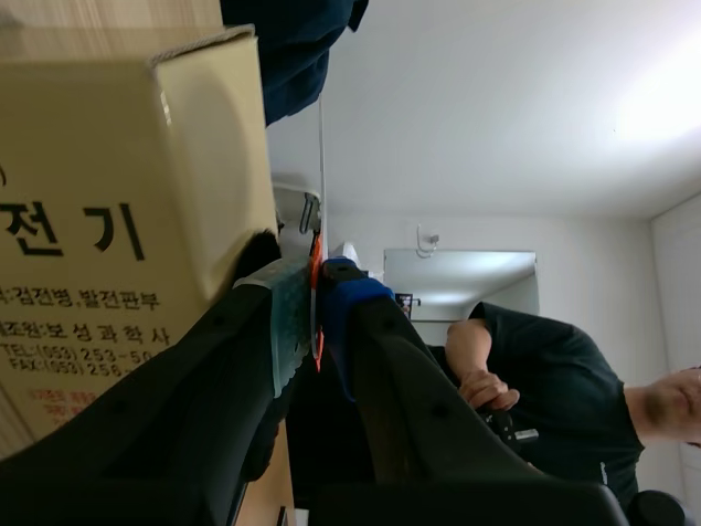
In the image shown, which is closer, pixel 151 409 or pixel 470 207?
pixel 151 409

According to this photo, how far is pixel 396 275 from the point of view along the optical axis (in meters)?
2.942

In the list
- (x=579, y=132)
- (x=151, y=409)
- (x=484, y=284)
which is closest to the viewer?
(x=151, y=409)

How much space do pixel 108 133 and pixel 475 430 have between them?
12.0cm

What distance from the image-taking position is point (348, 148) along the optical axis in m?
1.923

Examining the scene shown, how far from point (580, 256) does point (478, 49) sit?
173.4 cm

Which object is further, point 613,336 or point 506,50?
point 613,336

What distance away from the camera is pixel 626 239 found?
8.302 feet

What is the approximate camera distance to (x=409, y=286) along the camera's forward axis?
3061mm

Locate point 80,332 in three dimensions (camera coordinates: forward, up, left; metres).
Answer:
(0.162, -0.026, 0.101)

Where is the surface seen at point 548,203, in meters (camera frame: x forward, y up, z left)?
(2.379, 0.330, -1.103)

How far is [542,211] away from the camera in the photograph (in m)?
2.495

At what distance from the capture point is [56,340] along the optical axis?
166 millimetres

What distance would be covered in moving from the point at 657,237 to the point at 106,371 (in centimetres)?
296.9

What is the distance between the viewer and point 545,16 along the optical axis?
1.135 meters

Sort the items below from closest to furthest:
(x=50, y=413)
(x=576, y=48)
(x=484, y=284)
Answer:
1. (x=50, y=413)
2. (x=576, y=48)
3. (x=484, y=284)

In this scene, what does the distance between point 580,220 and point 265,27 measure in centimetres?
256.4

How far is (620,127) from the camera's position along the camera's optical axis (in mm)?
1609

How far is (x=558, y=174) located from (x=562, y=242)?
0.695 m

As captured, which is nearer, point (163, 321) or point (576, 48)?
point (163, 321)

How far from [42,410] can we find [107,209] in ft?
0.377

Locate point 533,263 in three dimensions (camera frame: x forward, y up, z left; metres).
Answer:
(2.621, -0.003, -1.123)

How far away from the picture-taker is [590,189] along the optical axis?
2.165m
